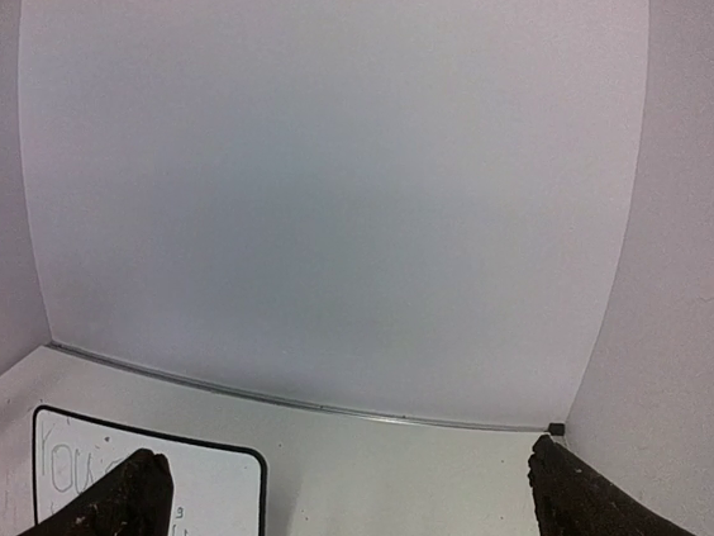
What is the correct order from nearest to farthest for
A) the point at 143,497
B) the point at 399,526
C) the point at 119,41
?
the point at 143,497 < the point at 399,526 < the point at 119,41

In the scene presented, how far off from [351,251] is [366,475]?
0.350m

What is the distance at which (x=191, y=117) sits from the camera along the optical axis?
2.107ft

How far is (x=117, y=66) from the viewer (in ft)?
2.057

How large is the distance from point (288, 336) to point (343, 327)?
10.5 cm

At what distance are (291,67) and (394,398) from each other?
0.581 m

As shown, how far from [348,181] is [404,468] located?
1.478 feet

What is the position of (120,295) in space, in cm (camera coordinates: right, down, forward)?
(-48.0, 5.9, 79.9)

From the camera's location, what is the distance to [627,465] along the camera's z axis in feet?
1.589

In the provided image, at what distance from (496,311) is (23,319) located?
0.981 meters

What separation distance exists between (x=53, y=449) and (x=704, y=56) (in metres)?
0.899

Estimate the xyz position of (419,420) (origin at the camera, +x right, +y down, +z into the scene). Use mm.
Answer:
(114, 275, 754)

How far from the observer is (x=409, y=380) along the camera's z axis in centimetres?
74.7

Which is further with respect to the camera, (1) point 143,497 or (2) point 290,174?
(2) point 290,174

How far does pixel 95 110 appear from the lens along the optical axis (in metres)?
0.663

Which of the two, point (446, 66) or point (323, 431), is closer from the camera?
point (446, 66)

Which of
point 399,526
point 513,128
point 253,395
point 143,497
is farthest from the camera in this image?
point 253,395

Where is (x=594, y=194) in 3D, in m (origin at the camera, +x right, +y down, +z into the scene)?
(0.356, -0.108, 0.582)

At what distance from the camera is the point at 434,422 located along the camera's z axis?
748mm

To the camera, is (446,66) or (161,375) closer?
(446,66)

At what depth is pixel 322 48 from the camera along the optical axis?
0.574 meters

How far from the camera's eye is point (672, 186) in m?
0.459

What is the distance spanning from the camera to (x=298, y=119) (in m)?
0.618
